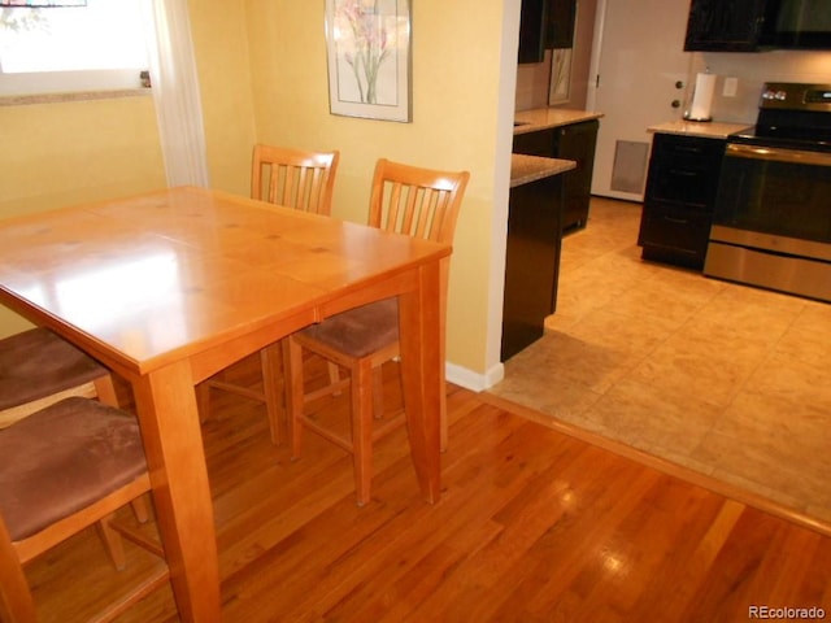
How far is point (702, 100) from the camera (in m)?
4.461
